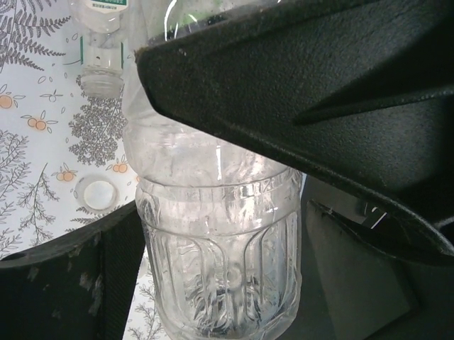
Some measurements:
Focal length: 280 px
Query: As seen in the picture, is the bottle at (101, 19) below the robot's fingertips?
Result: no
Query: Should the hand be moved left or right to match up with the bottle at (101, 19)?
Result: left
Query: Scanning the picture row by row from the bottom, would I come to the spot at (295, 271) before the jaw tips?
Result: yes
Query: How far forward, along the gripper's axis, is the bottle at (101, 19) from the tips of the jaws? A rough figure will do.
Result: approx. 20 cm
